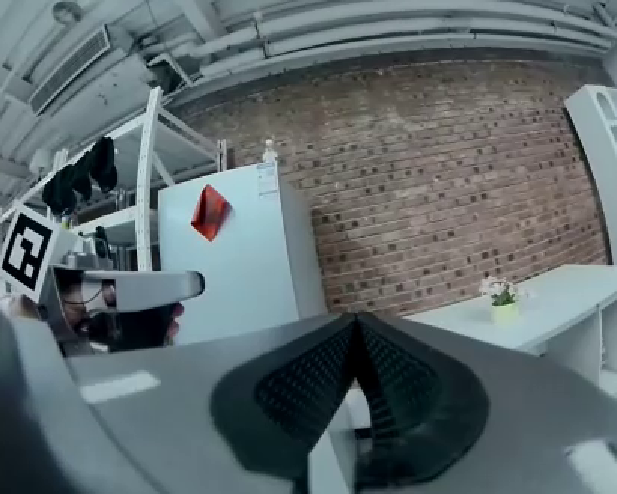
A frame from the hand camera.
Q: Estimate the distance between the camera and the surface at (235, 298). No need to be exact. Say it as you would aloud.
A: seventy-six centimetres
Q: I'd like the distance from the camera to the surface at (500, 193). No need to be exact. Say it as you would aloud.
A: one hundred five centimetres
Q: What's the depth to the surface at (423, 318)? No need to be exact. Say it as you would aloud.
A: one hundred eight centimetres
